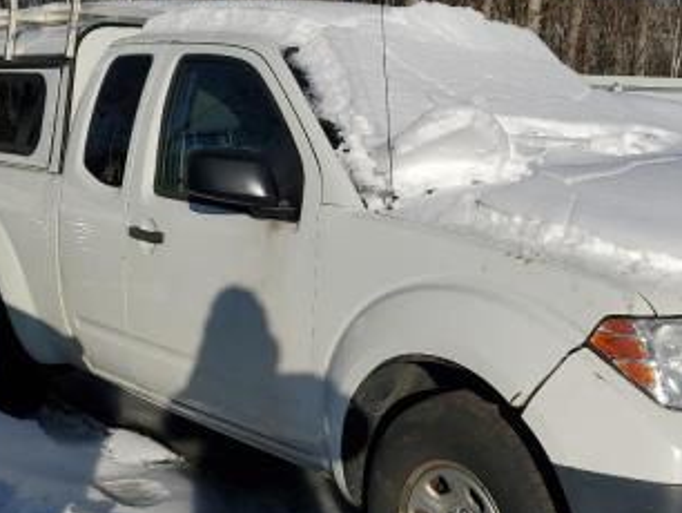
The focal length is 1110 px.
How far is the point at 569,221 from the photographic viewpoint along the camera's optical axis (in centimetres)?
284

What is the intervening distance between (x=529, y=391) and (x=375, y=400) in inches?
24.5

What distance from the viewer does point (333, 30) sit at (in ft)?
12.7

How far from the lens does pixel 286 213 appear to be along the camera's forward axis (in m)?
3.47

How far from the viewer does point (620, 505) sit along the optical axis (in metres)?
2.50

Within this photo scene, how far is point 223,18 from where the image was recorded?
4146mm

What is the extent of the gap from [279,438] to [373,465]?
55 centimetres

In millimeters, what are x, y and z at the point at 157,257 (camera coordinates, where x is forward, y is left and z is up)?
(4074, 646, -8)

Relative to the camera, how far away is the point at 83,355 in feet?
15.3

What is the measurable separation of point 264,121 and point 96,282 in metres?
1.14

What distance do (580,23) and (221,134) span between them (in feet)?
59.4

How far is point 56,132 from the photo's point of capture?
4817 millimetres

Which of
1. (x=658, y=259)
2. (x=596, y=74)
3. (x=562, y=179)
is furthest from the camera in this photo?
(x=596, y=74)

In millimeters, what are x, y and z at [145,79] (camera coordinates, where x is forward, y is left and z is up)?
(4312, 715, 654)

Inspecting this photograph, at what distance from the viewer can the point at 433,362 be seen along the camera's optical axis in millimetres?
3001

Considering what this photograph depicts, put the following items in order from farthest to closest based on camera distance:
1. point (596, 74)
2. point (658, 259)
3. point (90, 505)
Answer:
point (596, 74) → point (90, 505) → point (658, 259)

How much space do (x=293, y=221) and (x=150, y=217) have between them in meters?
0.82

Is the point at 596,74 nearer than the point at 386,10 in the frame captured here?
No

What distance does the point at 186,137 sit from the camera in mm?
4125

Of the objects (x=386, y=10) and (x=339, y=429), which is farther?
(x=386, y=10)

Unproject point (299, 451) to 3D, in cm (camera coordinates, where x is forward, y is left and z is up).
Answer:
(357, 13, -62)

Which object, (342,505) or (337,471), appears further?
(342,505)

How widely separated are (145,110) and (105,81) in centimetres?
43
